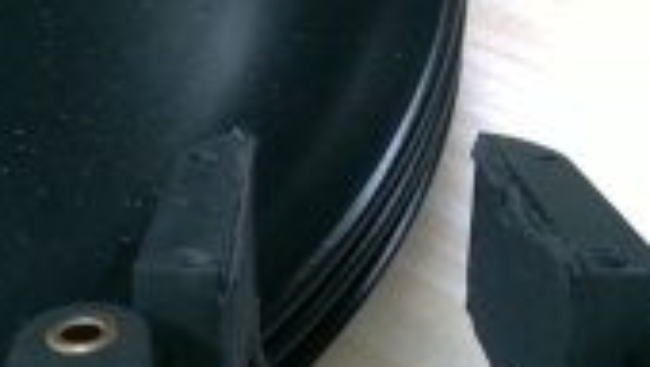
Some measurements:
Who's closer to the camera, point <158, 258> or point <1, 177>? Tell me briefly.
Answer:
The nearer one is point <158, 258>.
If you stretched a string from point <1, 177> straight to point <63, 1>, how long would it be? Tell me briefly.
Answer:
47 millimetres
For this image, determine the depth of point <158, 154>. Tell me briefly.
Answer:
Somewhere near 176 millimetres.
Based on this photo, what's the distance between point <158, 258> and point <1, 215>? Tell me briefly.
Answer:
About 114 millimetres.
nearer the camera? point <63, 1> or point <617, 269>
Tell me briefly.
Answer:
Point <617, 269> is closer to the camera.
